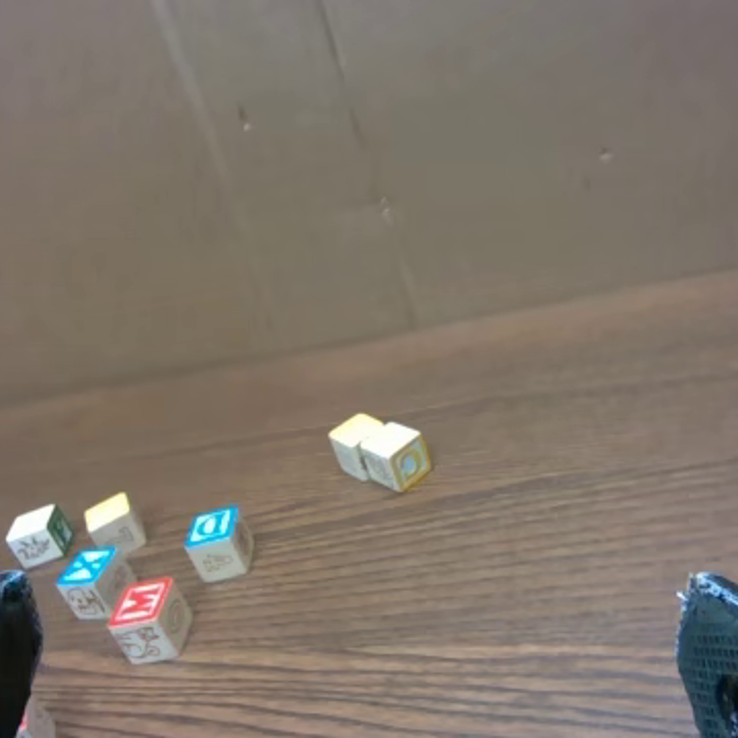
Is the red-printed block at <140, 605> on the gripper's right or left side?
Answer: Left
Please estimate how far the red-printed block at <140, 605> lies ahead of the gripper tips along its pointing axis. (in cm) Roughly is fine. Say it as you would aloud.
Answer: Twenty centimetres
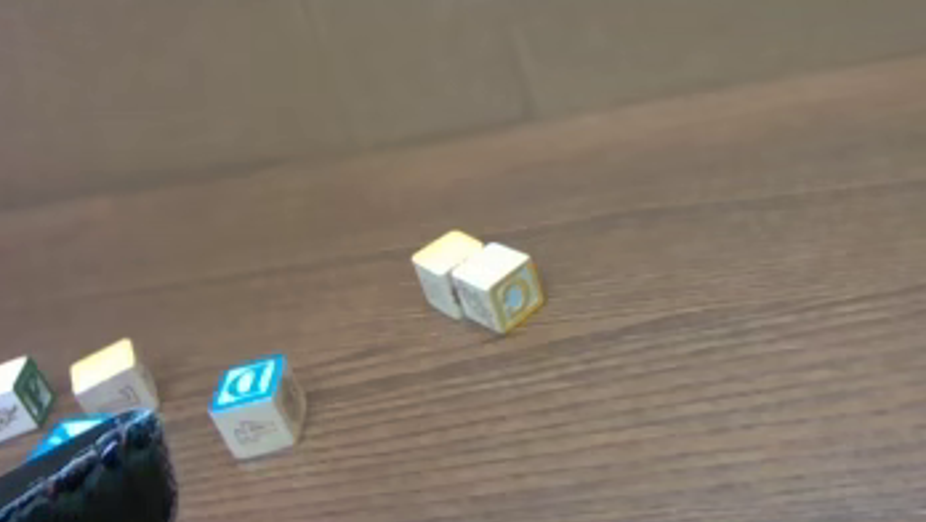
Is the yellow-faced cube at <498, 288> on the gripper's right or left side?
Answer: Left
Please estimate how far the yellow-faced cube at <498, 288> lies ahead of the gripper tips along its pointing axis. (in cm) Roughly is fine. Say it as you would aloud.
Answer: Twenty-eight centimetres
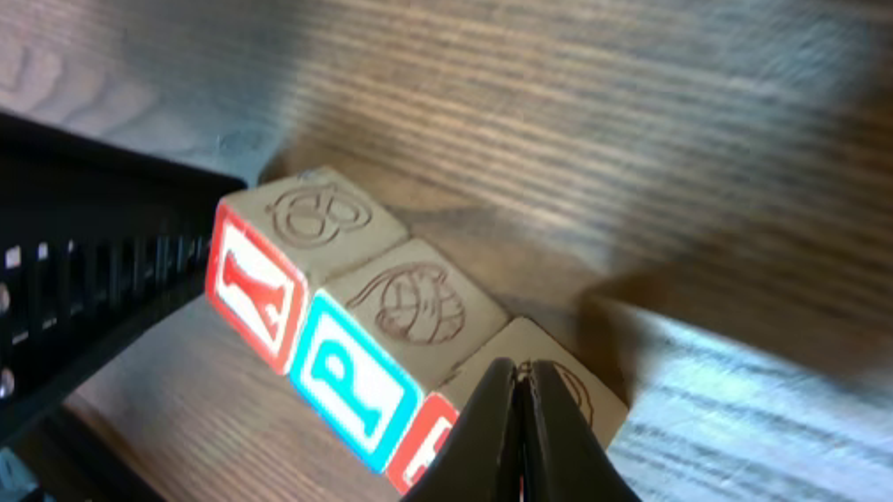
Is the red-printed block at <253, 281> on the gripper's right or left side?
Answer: Left
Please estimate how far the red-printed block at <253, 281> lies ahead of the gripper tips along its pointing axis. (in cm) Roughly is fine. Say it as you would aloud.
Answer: Three centimetres
